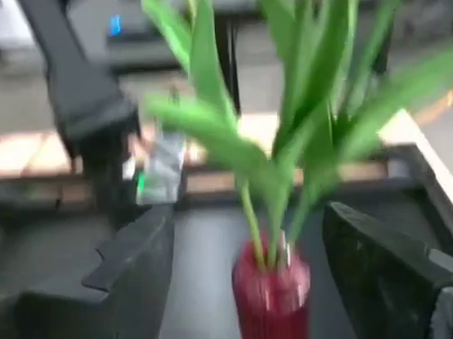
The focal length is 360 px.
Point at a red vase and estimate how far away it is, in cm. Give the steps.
Position in the image: (271, 290)
Opposite edges: (235, 298), (308, 298)
Apparent span = 308 - 235 = 73 px
Actual span ≈ 4.8 cm
Distance from the camera = focal length × actual span / apparent span = 360 × 4.8 / 73 = 23.7 cm
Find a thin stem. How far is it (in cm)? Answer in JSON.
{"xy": [261, 262], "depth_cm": 22.6}
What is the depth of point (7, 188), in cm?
46.0
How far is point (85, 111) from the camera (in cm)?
36.2
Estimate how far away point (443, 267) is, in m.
0.066
